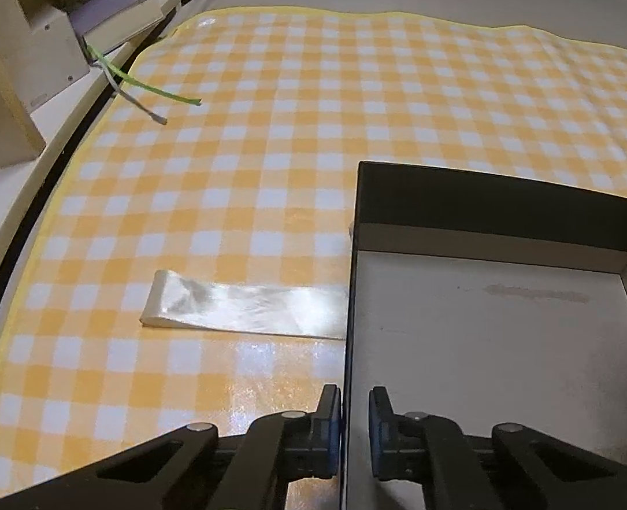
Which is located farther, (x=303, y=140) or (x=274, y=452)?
(x=303, y=140)

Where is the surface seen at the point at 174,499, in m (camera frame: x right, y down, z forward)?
(-0.026, 0.043, 0.065)

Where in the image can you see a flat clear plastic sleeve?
(240, 305)

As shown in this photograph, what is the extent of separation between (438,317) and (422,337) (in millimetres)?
16

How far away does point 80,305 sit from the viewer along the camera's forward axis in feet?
0.807

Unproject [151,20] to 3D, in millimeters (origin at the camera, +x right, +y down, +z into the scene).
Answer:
(-199, -284, 439)

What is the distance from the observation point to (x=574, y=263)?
0.249 m

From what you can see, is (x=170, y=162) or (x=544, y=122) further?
(x=544, y=122)

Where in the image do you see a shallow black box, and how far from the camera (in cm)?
(518, 214), 23.1 cm

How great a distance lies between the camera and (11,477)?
178 mm

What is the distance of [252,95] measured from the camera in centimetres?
38.2

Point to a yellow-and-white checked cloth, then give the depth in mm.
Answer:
(299, 116), 359 mm

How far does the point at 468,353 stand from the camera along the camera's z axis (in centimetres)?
22.1

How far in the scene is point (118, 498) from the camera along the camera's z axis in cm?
6.0

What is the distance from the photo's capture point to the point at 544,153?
13.27 inches

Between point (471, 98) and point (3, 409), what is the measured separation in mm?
463

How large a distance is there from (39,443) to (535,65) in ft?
1.921

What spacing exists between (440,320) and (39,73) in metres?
0.449

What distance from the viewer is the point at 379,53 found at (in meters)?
0.437

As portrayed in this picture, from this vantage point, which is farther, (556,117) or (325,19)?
(325,19)
